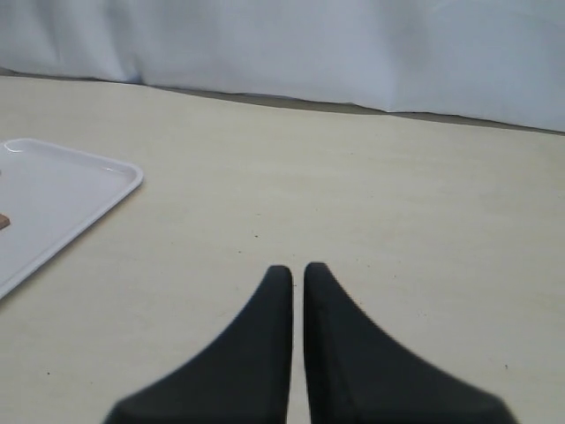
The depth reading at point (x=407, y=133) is 0.630 metres.
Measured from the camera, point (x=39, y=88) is 0.683 metres away.
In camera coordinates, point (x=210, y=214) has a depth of 0.444 metres.
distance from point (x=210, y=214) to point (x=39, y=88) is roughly 0.429 metres
